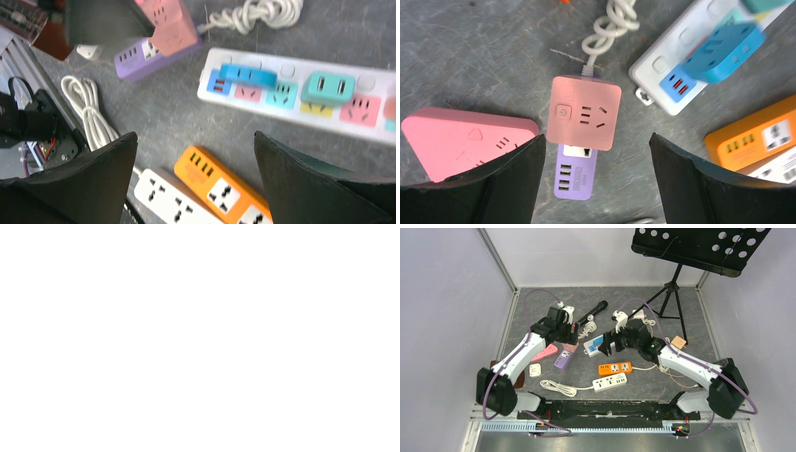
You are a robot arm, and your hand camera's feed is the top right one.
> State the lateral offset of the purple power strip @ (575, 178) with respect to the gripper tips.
3.1 cm to the left
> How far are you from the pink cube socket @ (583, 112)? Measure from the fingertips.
3.3 cm
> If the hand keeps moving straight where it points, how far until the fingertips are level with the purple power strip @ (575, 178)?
1.8 cm
